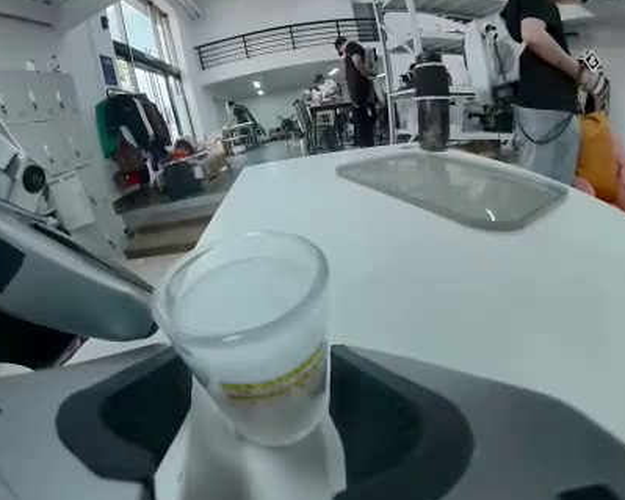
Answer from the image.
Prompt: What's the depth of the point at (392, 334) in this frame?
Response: 0.15 m

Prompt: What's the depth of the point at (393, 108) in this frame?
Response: 2.07 m

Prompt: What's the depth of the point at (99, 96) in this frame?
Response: 1.85 m

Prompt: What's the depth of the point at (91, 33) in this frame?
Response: 1.47 m

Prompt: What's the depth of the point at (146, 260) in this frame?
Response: 1.83 m

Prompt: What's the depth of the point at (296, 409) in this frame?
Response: 0.08 m

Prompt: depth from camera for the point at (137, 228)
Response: 2.09 m

